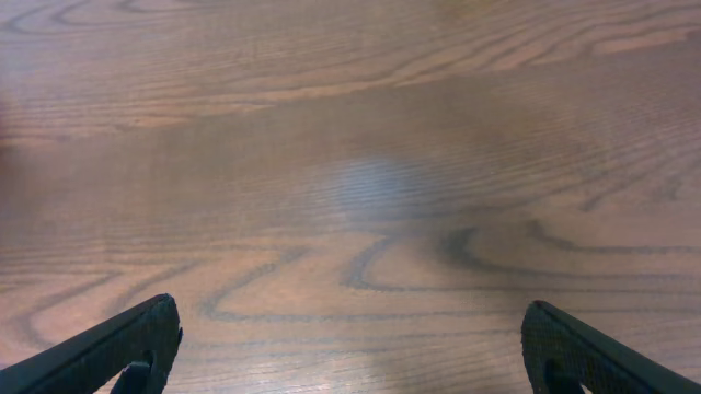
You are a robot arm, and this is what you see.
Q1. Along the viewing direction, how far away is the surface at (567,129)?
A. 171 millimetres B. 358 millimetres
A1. B

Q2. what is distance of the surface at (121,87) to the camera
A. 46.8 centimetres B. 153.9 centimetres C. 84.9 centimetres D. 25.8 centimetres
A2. A

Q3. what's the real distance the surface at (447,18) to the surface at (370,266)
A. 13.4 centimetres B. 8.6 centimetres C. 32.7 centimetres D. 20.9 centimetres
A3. C

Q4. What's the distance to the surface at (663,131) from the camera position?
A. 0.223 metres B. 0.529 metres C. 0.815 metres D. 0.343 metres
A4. D

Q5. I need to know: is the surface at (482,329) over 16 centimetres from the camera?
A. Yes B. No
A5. A

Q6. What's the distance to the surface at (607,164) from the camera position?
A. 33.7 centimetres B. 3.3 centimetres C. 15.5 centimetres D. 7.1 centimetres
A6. A

